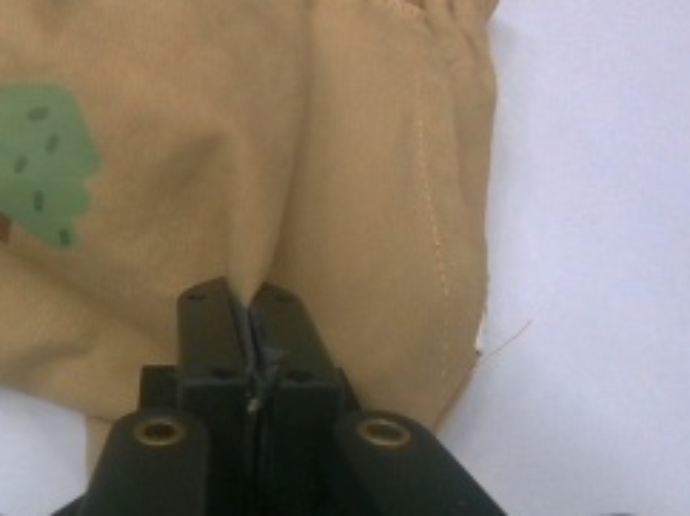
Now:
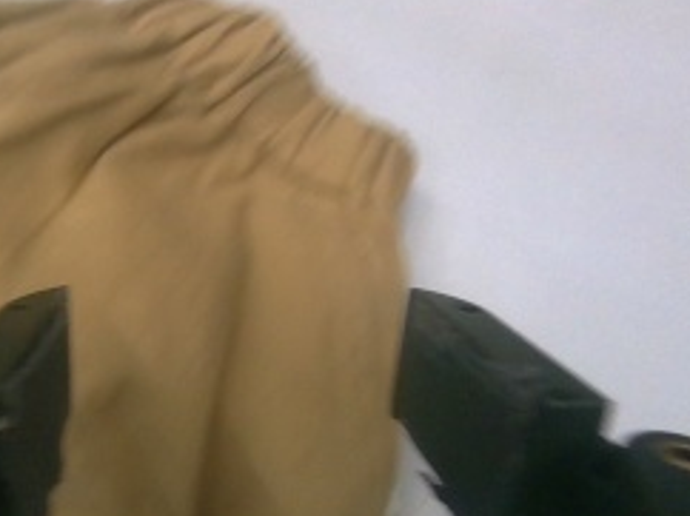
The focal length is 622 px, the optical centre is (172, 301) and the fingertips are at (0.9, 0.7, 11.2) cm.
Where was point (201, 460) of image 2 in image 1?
[270, 260]
